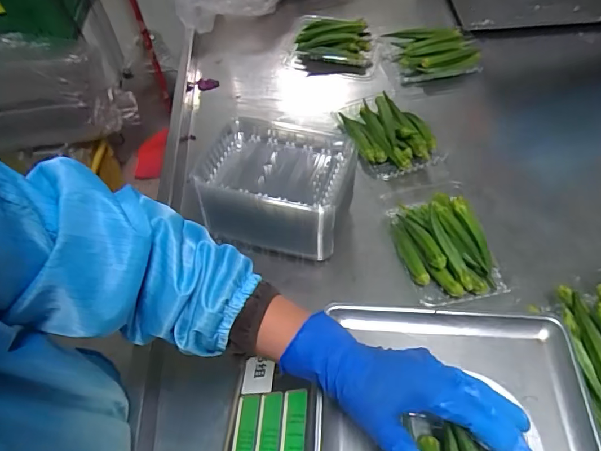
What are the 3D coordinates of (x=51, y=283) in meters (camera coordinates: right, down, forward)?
(-0.167, 0.039, 0.301)

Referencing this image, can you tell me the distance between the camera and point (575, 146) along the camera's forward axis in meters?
1.072

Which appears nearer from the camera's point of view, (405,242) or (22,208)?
(22,208)

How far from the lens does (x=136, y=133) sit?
174.9cm

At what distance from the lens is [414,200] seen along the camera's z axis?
701 mm

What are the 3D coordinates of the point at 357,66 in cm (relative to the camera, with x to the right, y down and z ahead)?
(11.9, -33.4, 93.9)

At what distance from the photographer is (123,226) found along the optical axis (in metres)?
0.338

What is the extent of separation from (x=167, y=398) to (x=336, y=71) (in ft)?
2.299

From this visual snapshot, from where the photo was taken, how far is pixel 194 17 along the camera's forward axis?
1014 millimetres

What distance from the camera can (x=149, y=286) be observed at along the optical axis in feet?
1.235

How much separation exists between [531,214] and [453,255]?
0.691 feet

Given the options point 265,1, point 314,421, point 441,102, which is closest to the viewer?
point 314,421

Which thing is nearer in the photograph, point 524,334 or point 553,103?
point 524,334

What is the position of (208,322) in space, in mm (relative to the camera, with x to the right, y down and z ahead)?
(-75, 80, 366)

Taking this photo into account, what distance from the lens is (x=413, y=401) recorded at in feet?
1.131

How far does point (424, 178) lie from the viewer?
29.13 inches

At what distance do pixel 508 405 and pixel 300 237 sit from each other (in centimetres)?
31.7

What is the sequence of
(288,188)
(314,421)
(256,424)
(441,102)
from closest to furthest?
(314,421)
(256,424)
(288,188)
(441,102)

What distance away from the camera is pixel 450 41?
0.909 metres

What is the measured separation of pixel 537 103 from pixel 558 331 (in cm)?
79.2

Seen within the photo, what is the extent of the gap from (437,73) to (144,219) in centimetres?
72.8

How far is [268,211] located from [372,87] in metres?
0.480

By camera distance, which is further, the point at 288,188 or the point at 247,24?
the point at 247,24
